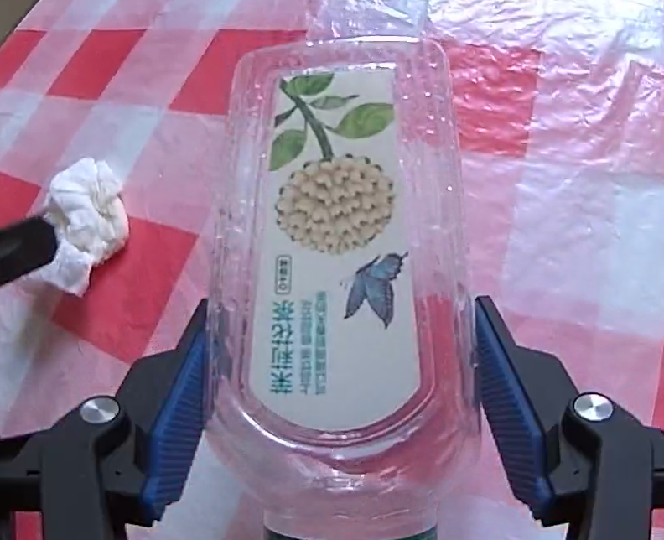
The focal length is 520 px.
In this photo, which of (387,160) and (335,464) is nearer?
(335,464)

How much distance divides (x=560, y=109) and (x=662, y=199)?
0.174ft

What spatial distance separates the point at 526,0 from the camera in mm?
201

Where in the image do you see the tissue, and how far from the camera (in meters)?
[87,221], 0.190 meters

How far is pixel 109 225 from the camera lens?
0.642 feet

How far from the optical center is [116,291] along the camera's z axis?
0.19 meters

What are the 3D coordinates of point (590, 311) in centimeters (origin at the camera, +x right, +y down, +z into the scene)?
(7.8, 1.5, 14.3)

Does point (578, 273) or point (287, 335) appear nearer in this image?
point (287, 335)

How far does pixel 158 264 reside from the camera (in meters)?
0.19

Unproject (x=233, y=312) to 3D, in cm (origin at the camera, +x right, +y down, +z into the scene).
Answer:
(-2.0, 0.9, 10.6)

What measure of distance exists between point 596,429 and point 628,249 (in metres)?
0.10

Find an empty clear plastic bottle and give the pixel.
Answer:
(339, 242)

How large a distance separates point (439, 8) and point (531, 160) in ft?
0.31

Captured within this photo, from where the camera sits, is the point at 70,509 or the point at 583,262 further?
the point at 583,262

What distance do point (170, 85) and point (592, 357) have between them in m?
0.22

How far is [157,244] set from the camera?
19.7cm

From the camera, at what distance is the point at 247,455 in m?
0.10

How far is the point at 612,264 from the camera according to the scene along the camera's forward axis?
5.76 inches

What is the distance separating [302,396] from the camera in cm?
9.4

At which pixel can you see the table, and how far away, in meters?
(599, 91), 0.172 meters
